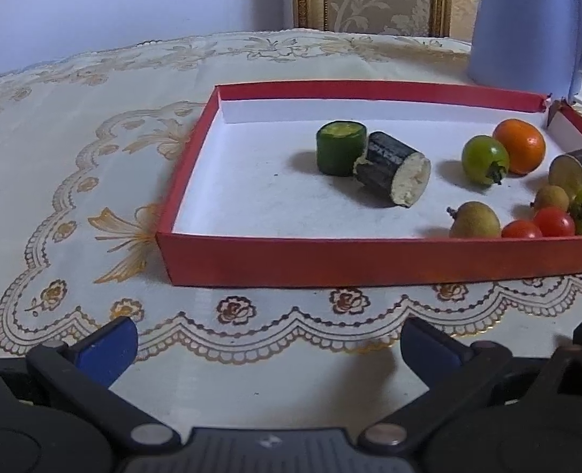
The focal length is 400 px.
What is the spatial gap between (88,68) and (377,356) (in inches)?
21.95

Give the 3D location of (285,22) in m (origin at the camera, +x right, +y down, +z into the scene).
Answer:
(-0.009, -0.510, 0.858)

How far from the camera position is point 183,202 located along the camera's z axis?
21.1cm

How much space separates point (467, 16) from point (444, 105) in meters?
0.828

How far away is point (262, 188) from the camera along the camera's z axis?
252 mm

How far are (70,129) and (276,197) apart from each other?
24.0 centimetres

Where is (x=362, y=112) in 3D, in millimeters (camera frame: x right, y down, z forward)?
(60, -103, 319)

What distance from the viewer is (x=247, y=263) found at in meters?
0.177

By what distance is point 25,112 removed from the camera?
1.278 feet

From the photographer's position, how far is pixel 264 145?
0.957 feet

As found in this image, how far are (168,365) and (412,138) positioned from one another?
242 millimetres

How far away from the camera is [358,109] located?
31.8cm

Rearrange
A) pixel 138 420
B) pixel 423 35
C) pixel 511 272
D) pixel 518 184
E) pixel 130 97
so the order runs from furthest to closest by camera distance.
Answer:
1. pixel 423 35
2. pixel 130 97
3. pixel 518 184
4. pixel 511 272
5. pixel 138 420

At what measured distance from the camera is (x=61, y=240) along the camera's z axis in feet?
0.704

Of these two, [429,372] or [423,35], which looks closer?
[429,372]

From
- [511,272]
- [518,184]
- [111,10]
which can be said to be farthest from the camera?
[111,10]

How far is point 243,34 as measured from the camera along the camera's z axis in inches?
23.23

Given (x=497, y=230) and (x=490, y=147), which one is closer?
(x=497, y=230)

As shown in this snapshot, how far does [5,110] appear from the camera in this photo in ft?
1.330

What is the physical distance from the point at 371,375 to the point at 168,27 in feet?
2.996

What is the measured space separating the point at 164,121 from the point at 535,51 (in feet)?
1.321

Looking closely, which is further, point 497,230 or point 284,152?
point 284,152

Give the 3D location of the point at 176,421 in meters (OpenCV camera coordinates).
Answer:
(-0.043, 0.072, 0.138)
